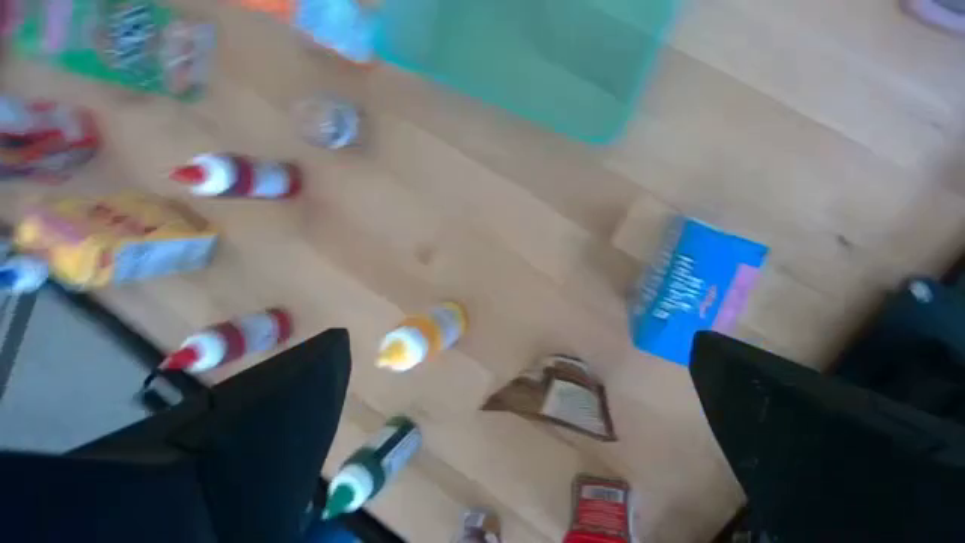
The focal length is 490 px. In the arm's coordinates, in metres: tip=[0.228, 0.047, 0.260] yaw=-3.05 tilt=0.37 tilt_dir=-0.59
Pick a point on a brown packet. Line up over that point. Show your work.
Brown packet: at (554, 394)
Spot straight below the gripper: (600, 249)
Offset right in the picture ≈ -0.023 m
Offset up in the picture ≈ -0.092 m
Picture right, in the arm's axes = (cos(yaw), sin(yaw)) = (cos(-3.05), sin(-3.05)) = (-0.996, -0.091)
Picture up, in the arm's axes = (-sin(yaw), cos(yaw)) = (0.091, -0.996)
Move = offset right × picture right + offset up × picture up = -0.023 × (-0.996, -0.091) + (-0.092) × (0.091, -0.996) = (0.015, 0.094) m
Target = tip + move = (0.228, 0.047) + (0.015, 0.094) = (0.243, 0.141) m
Distance to move = √(0.015² + 0.094²) = 0.095 m
Lined up already (within 0.02 m)? 0.095 ≥ 0.02, so no
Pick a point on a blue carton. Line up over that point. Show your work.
Blue carton: at (691, 291)
Spot straight below the gripper: (600, 249)
Offset right in the picture ≈ 0.051 m
Offset up in the picture ≈ -0.009 m
Picture right, in the arm's axes = (cos(yaw), sin(yaw)) = (cos(-3.05), sin(-3.05)) = (-0.996, -0.091)
Picture up, in the arm's axes = (-sin(yaw), cos(yaw)) = (0.091, -0.996)
Move = offset right × picture right + offset up × picture up = 0.051 × (-0.996, -0.091) + (-0.009) × (0.091, -0.996) = (-0.052, 0.004) m
Target = tip + move = (0.228, 0.047) + (-0.052, 0.004) = (0.176, 0.051) m
Distance to move = √((-0.052)² + 0.004²) = 0.052 m
Lined up already (within 0.02 m)? 0.052 ≥ 0.02, so no
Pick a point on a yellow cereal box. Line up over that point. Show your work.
Yellow cereal box: at (122, 239)
Spot straight below the gripper: (600, 249)
Offset right in the picture ≈ -0.352 m
Offset up in the picture ≈ 0.005 m
Picture right, in the arm's axes = (cos(yaw), sin(yaw)) = (cos(-3.05), sin(-3.05)) = (-0.996, -0.091)
Picture up, in the arm's axes = (-sin(yaw), cos(yaw)) = (0.091, -0.996)
Move = offset right × picture right + offset up × picture up = -0.352 × (-0.996, -0.091) + 0.005 × (0.091, -0.996) = (0.351, 0.027) m
Target = tip + move = (0.228, 0.047) + (0.351, 0.027) = (0.579, 0.074) m
Distance to move = √(0.351² + 0.027²) = 0.352 m
Lined up already (within 0.02 m)? 0.352 ≥ 0.02, so no
